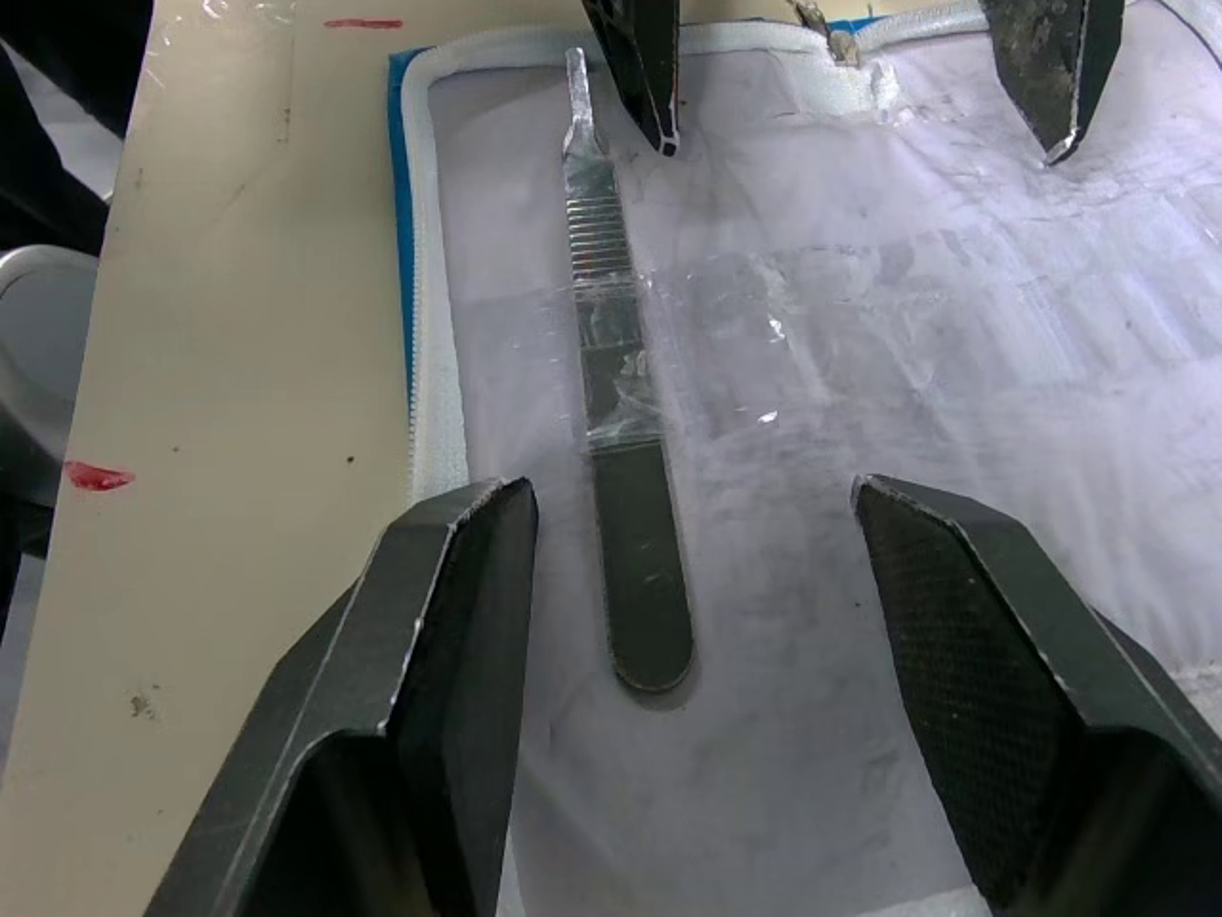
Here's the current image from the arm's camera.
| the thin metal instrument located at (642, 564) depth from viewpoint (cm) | 10.4 |
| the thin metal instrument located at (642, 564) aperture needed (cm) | 1.0 |
